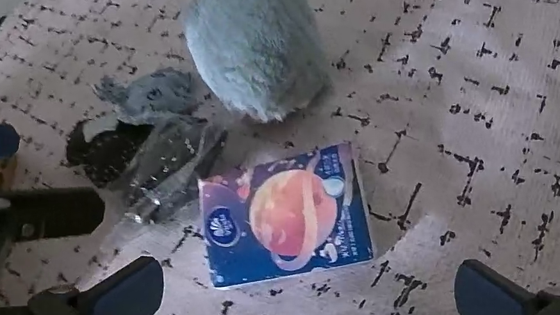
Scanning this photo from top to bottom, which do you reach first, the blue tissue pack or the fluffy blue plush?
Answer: the fluffy blue plush
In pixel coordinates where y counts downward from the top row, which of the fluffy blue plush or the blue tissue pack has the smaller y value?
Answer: the fluffy blue plush
